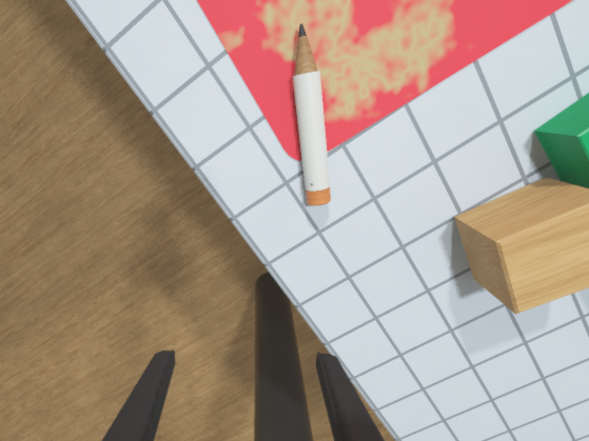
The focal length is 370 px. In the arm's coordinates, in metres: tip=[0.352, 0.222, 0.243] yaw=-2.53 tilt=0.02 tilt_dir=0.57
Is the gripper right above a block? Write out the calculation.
Block: pixel (541, 243)
Going straight down, the gripper lands at: (252, 199)
Offset right in the image ≈ 0.150 m
Offset up in the image ≈ -0.009 m
Image right, in the arm's axes = (cos(yaw), sin(yaw)) = (cos(-2.53), sin(-2.53)) = (-0.819, -0.574)
Image up, in the arm's axes = (-sin(yaw), cos(yaw)) = (0.574, -0.819)
Move = offset right · image right + offset up · image up = 0.150 · (-0.819, -0.574) + (-0.009) · (0.574, -0.819) = (-0.128, -0.079) m
New position = tip + move = (0.352, 0.222) + (-0.128, -0.079) = (0.224, 0.143) m
Distance to move = √((-0.128)² + (-0.079)²) = 0.150 m
Lined up (within 0.02 m)? 0.150 ≥ 0.02, so no
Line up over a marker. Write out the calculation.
Marker: pixel (311, 123)
Going straight down, the gripper lands at: (252, 199)
Offset right in the image ≈ 0.031 m
Offset up in the image ≈ 0.046 m
Image right, in the arm's axes = (cos(yaw), sin(yaw)) = (cos(-2.53), sin(-2.53)) = (-0.819, -0.574)
Image up, in the arm's axes = (-sin(yaw), cos(yaw)) = (0.574, -0.819)
Move = offset right · image right + offset up · image up = 0.031 · (-0.819, -0.574) + 0.046 · (0.574, -0.819) = (0.001, -0.055) m
New position = tip + move = (0.352, 0.222) + (0.001, -0.055) = (0.353, 0.167) m
Distance to move = √(0.001² + (-0.055)²) = 0.055 m
Lined up before moving (within 0.02 m)? 0.055 ≥ 0.02, so no
